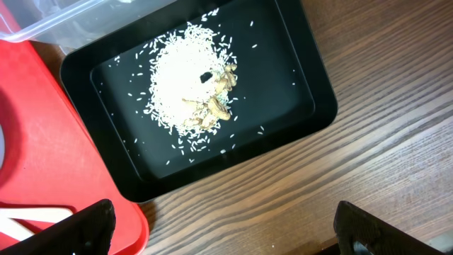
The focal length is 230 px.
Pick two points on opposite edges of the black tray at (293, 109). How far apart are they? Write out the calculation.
Physical size ≈ 26.9 cm
Opposite edges: (88, 131), (313, 39)
Size in pixels = √((313 - 88)² + (131 - 39)²) = 243 px
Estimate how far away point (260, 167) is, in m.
0.302
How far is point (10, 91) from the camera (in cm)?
29.1
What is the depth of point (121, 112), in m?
0.293
